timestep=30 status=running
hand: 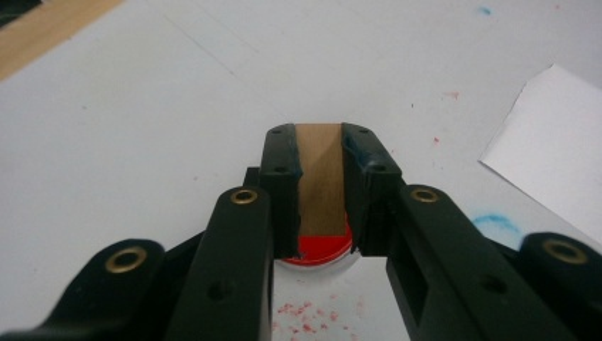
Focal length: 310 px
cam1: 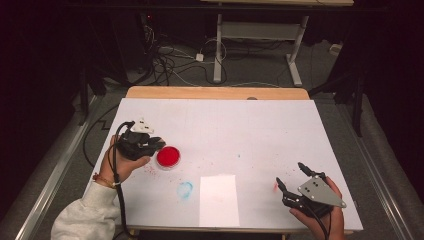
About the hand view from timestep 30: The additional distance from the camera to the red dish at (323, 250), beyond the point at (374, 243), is 10.0 cm.
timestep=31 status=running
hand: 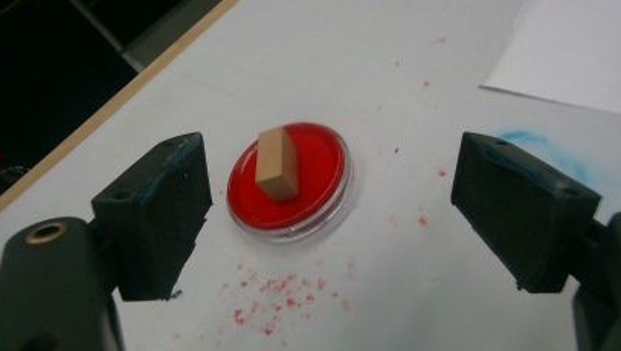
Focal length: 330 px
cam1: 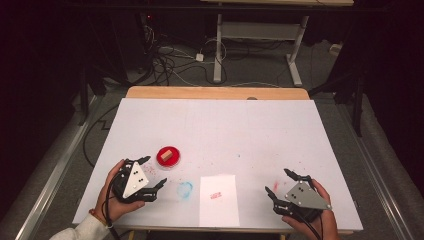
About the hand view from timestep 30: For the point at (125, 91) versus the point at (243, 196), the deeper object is the point at (125, 91).
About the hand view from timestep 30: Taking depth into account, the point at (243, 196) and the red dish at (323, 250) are 11.9 cm apart.
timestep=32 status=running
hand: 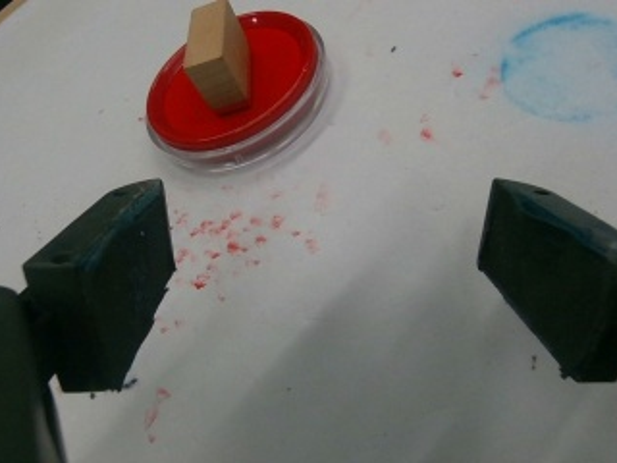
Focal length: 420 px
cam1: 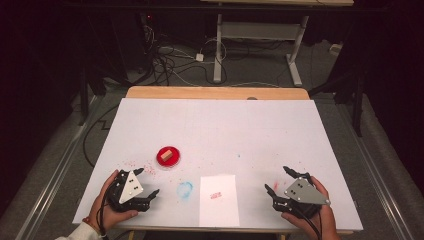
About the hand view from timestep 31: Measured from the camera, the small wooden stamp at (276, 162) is 17.0 cm away.
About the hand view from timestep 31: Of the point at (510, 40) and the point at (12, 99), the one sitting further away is the point at (12, 99).
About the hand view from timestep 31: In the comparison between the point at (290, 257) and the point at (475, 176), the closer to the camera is the point at (475, 176).
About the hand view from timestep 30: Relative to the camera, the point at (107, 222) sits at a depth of 22.0 cm.
